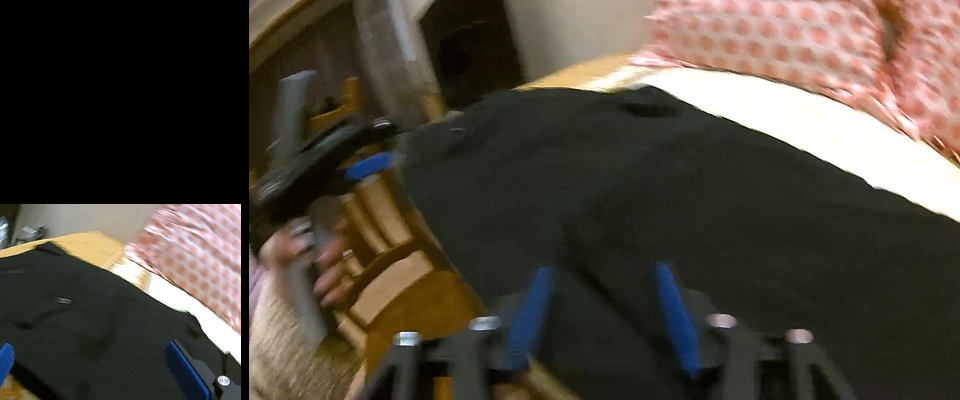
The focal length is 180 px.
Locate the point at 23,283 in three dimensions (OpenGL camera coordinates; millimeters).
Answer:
(-107, 20, -184)

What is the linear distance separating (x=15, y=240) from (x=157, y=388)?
0.733m

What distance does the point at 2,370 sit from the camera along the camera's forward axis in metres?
0.082

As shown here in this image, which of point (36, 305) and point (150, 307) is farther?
point (150, 307)

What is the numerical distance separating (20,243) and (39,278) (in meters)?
0.573

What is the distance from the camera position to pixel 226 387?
0.066m

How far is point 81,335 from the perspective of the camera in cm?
17.5

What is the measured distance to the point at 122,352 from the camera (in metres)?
0.207

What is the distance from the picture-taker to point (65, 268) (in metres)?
0.246

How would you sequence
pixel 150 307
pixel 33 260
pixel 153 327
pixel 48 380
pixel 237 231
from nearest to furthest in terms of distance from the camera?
1. pixel 48 380
2. pixel 33 260
3. pixel 153 327
4. pixel 150 307
5. pixel 237 231

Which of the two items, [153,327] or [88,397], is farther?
[153,327]

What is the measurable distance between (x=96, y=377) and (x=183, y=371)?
0.087 meters

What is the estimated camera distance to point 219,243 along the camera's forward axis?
1.607 feet

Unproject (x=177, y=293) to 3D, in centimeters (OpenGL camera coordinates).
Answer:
(15.9, 2.2, -49.4)

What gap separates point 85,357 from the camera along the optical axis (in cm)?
16.0

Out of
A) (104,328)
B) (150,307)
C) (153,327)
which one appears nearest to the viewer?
(104,328)

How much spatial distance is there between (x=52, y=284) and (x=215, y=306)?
19.74 inches

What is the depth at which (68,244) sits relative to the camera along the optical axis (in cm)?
40.2

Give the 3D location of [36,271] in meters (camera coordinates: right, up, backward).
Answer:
(-0.105, 0.039, -0.213)

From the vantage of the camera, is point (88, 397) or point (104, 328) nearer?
point (88, 397)

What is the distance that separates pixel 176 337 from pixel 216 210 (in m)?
0.442

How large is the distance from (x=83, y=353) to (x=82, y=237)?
1.329 feet

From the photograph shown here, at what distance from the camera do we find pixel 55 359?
0.138 meters
